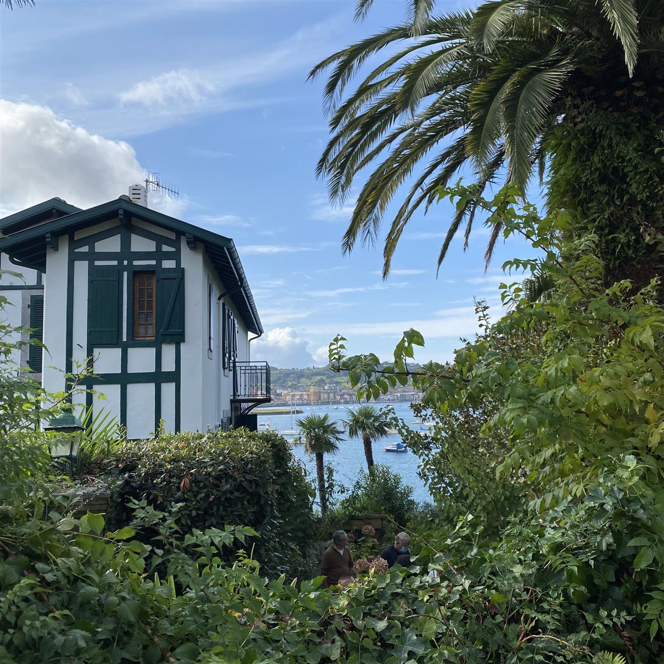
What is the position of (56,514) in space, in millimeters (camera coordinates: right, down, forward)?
(-997, 660, 2145)

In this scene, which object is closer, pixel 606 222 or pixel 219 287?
pixel 606 222

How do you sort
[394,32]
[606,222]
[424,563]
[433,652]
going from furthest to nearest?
[394,32] > [606,222] > [424,563] > [433,652]

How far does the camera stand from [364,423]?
2200 cm

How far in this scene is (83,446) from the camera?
6.77 metres

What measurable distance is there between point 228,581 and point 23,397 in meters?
1.22

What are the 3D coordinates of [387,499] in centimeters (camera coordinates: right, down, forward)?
(142, 429, 1513)

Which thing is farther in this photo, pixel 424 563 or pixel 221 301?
pixel 221 301

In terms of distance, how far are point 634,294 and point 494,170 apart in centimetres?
353

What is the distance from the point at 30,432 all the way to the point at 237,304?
61.9ft

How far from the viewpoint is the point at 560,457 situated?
11.2ft

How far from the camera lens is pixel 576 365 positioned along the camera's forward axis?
2766 mm

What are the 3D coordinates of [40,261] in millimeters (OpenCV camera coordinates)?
(-7180, -1739, 14594)

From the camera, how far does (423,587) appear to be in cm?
257

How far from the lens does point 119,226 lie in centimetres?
1355

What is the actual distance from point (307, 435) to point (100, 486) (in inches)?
619

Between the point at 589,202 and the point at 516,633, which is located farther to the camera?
the point at 589,202

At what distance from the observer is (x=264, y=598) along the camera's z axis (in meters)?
2.23

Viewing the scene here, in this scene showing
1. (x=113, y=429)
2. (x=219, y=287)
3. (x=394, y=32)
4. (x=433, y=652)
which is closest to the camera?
(x=433, y=652)

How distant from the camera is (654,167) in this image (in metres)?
6.66

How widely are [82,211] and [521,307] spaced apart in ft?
39.0

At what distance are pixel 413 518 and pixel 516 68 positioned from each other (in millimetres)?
9050

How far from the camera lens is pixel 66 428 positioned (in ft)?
19.8
